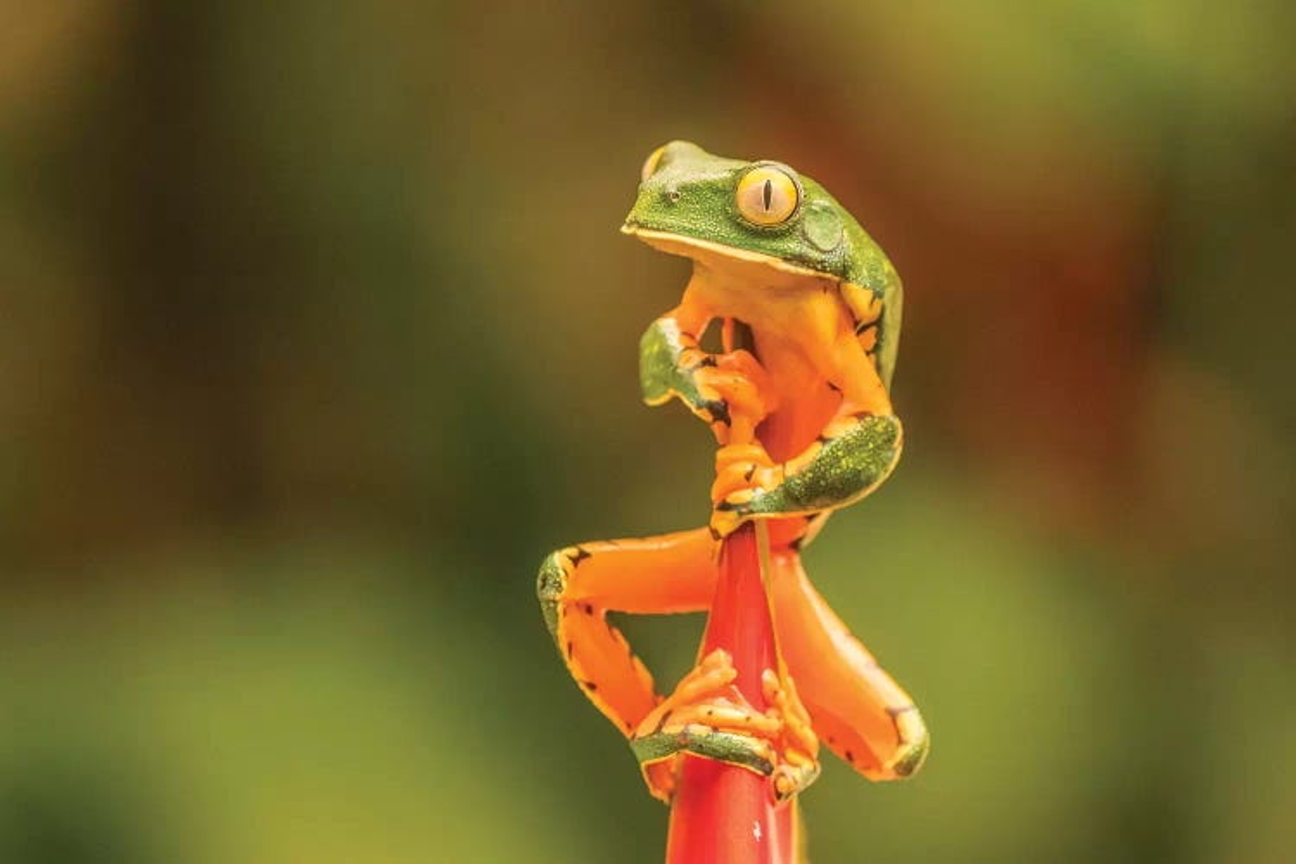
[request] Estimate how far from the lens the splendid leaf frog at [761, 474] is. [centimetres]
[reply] 26.9 cm
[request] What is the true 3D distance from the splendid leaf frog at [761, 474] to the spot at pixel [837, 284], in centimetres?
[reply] 2.4 cm
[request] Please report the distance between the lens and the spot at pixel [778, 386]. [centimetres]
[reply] 28.0 cm
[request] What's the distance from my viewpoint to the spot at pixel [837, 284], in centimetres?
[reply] 27.3 cm
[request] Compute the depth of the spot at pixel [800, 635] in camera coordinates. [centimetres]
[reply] 28.6 cm
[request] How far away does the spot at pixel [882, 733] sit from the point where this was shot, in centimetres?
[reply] 28.2 cm
